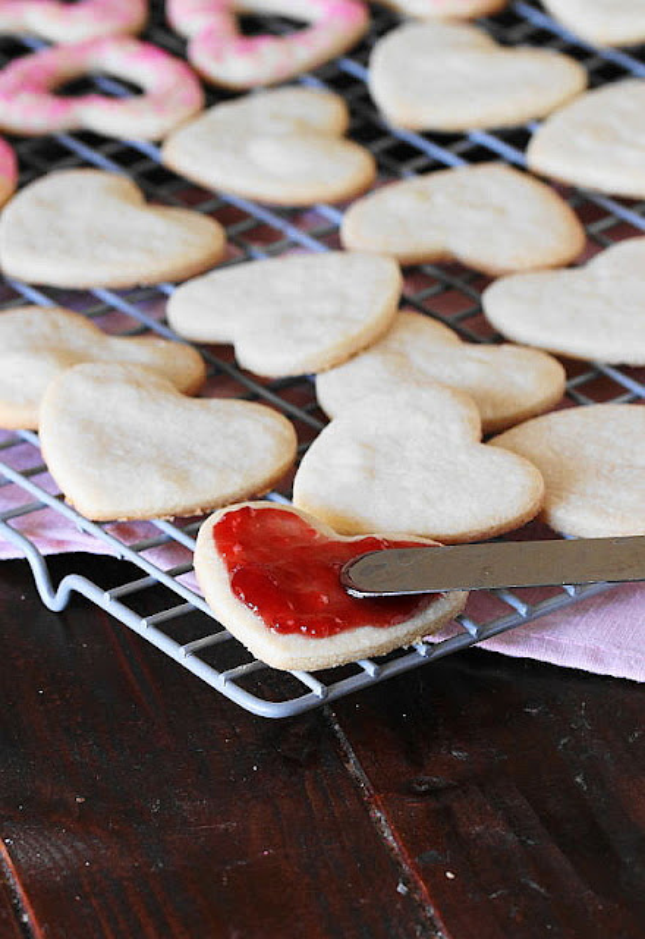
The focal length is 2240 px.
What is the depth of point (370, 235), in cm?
69.5
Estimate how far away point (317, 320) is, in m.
0.65
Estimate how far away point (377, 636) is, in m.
0.53
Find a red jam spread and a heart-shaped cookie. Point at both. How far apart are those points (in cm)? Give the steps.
Red jam spread: at (301, 574), depth: about 53.8 cm
Heart-shaped cookie: at (304, 590), depth: about 53.4 cm
Difference across the image: about 0.4 cm
Depth difference = 53.8 - 53.4 = 0.4 cm
Straight-line distance = sqrt(difference across the image^2 + depth difference^2) = sqrt(0.4^2 + 0.4^2) = 0.6 cm
